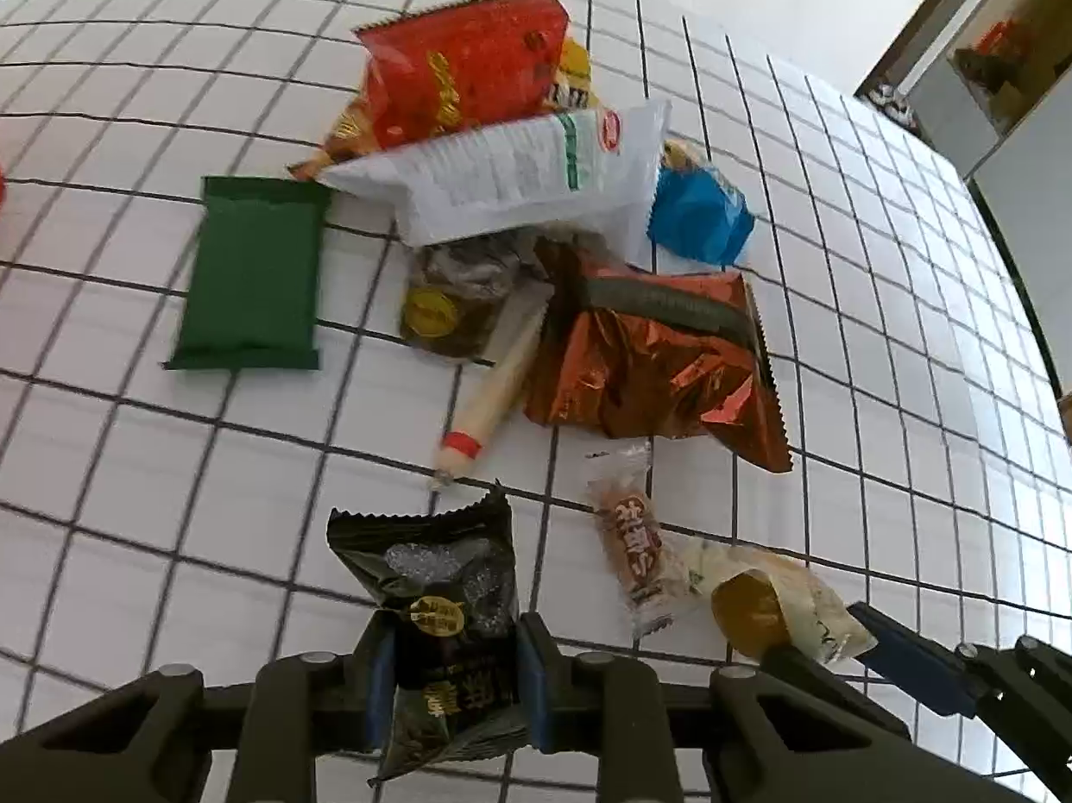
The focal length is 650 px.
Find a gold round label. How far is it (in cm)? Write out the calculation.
Position in the image: (436, 616)
Endpoints: (410, 616), (463, 616)
Size in the image = 463 - 410 = 53 px
Actual size ~ 1.1 cm
Distance from the camera = focal length * actual size / size in the image = 650 * 1.1 / 53 = 13.5 cm
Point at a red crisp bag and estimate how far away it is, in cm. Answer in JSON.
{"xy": [474, 63], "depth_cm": 19.5}
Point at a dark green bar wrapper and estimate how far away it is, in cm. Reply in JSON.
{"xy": [254, 285], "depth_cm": 21.7}
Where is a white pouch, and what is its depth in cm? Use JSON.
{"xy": [589, 165], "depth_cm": 21.8}
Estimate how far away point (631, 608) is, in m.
0.211
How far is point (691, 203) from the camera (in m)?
0.252
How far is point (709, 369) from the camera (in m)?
0.196
